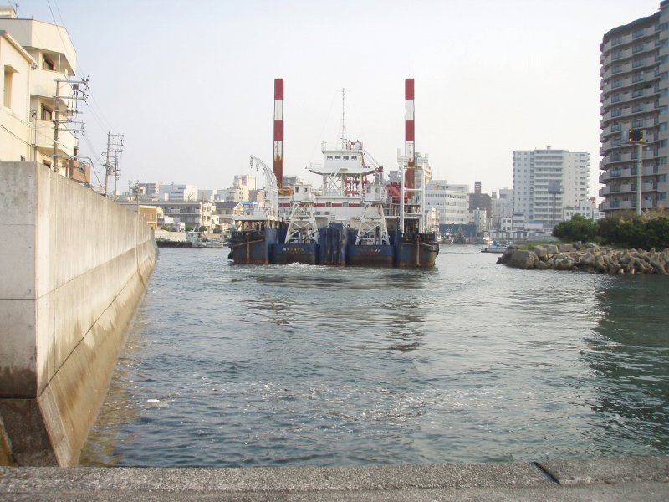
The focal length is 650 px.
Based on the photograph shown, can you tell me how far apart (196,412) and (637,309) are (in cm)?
1672

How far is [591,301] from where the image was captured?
883 inches

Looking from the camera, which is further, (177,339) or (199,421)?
(177,339)

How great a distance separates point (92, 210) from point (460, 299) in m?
16.1

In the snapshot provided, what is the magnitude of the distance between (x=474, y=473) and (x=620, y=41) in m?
65.7

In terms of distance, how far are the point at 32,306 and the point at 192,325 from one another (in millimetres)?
10145

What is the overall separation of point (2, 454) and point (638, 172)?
173ft

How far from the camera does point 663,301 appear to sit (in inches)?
899

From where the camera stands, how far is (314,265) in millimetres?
42375

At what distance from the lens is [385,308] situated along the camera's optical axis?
1934 centimetres

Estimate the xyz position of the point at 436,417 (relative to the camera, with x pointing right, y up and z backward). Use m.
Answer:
(1.19, -1.94, -7.52)

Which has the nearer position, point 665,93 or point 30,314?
point 30,314

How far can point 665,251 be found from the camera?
4362 cm

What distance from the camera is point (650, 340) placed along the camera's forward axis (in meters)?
13.7

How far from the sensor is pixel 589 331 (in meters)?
14.9

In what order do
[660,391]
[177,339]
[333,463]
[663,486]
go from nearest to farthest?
[663,486]
[333,463]
[660,391]
[177,339]

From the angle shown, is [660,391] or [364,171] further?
[364,171]

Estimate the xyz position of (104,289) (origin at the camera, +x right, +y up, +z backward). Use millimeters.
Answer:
(-3746, -635, -10531)

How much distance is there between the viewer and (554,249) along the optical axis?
48.8 metres

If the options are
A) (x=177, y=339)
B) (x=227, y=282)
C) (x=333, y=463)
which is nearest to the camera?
(x=333, y=463)

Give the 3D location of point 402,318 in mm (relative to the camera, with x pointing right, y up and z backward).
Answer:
(1792, -1770, -16969)

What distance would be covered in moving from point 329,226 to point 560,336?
106ft

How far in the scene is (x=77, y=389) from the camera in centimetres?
625
